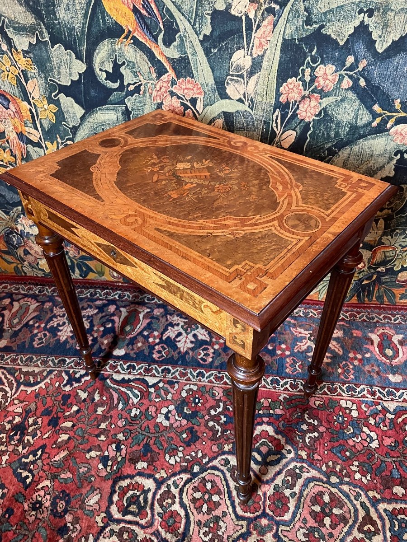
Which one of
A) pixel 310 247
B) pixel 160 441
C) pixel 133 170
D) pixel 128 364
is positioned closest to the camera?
pixel 310 247

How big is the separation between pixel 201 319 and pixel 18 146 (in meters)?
1.36

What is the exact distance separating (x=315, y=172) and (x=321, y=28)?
477 millimetres

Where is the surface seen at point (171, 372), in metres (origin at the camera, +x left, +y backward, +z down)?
(0.13, -1.77, 0.43)

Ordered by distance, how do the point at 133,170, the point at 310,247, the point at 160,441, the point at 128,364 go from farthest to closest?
the point at 128,364
the point at 160,441
the point at 133,170
the point at 310,247

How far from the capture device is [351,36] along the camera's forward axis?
132cm

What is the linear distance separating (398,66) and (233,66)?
54cm

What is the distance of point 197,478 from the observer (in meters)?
1.45

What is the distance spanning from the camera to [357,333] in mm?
1896

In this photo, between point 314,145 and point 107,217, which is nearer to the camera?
point 107,217

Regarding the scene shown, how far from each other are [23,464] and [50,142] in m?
1.30

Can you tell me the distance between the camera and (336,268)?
1315mm

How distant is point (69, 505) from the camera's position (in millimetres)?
1392

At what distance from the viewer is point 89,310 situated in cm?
208

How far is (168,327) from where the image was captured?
1.96m

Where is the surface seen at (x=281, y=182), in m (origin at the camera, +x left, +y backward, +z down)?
(-0.23, -1.23, -0.26)

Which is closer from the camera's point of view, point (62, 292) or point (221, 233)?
point (221, 233)

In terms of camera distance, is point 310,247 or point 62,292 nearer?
point 310,247

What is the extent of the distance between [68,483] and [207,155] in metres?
1.21

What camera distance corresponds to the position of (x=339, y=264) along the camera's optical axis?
129cm

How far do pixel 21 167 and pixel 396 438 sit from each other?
160 cm

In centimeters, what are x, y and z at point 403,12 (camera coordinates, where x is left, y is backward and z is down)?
(-59, -125, -77)

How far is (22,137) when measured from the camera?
72.6 inches
